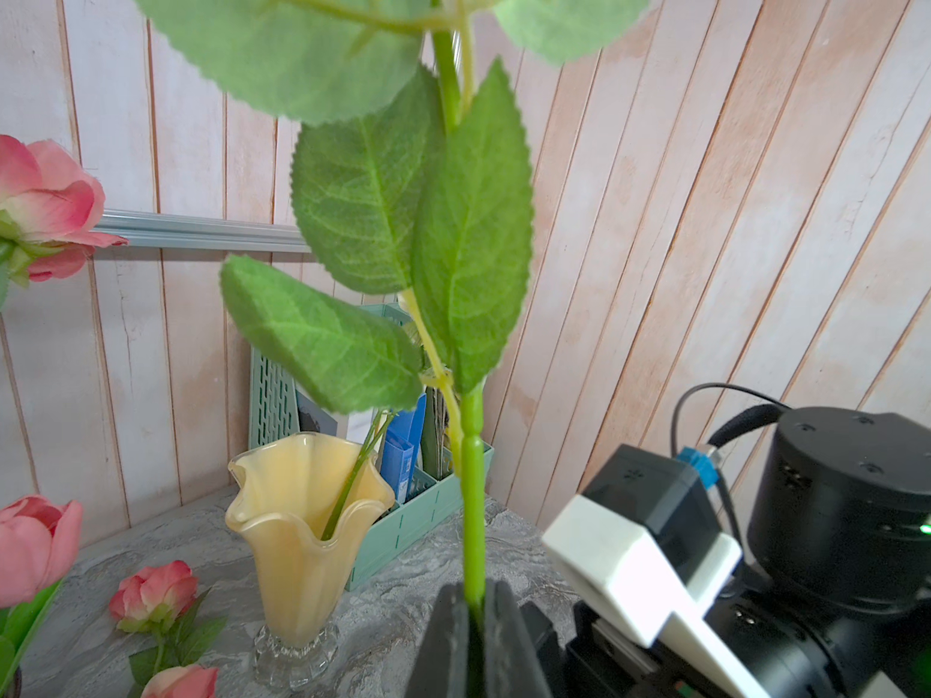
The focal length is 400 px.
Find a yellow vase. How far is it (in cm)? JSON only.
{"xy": [290, 475], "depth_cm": 40.2}
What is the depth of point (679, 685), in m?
0.146
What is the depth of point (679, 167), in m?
0.564
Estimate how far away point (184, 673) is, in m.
0.358
